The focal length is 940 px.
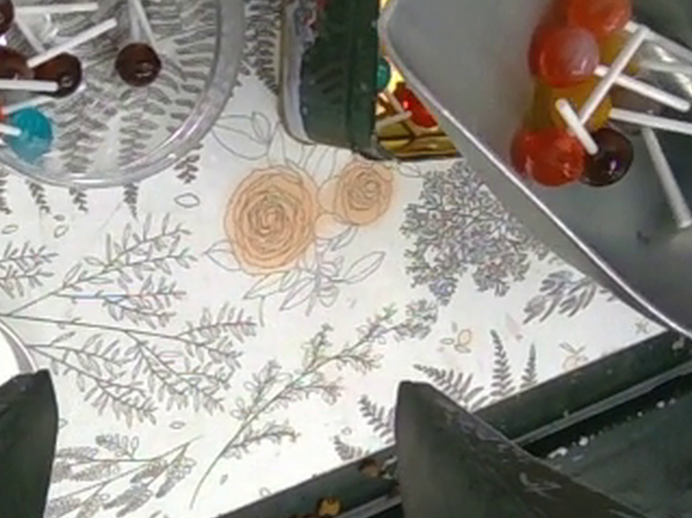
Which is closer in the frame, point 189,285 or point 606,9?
point 606,9

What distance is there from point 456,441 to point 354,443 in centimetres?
28.7

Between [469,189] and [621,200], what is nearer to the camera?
[621,200]

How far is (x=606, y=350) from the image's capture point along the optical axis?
1.554ft

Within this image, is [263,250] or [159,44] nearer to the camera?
[159,44]

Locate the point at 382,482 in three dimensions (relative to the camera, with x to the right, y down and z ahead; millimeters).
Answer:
(16, 104, 435)

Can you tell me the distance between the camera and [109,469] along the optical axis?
1.080 feet

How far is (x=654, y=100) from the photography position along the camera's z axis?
9.63 inches

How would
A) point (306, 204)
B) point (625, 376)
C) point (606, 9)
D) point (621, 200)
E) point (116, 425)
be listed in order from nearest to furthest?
point (606, 9) → point (621, 200) → point (116, 425) → point (306, 204) → point (625, 376)

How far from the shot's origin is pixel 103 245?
0.308 meters

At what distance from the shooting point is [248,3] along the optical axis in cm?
31.8

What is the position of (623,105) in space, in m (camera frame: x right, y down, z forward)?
(0.067, -0.038, 0.240)

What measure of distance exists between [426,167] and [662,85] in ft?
0.472

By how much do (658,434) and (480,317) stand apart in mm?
157

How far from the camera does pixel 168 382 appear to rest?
13.20 inches

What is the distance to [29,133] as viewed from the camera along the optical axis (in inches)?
10.62

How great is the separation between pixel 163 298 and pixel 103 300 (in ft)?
0.075

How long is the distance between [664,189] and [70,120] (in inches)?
6.94

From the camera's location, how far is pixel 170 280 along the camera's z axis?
325 millimetres

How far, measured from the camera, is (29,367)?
29.4cm

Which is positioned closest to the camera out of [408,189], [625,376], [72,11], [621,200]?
[621,200]

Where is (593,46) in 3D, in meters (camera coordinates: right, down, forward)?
(0.056, -0.049, 0.223)

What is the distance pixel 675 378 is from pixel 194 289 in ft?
1.001
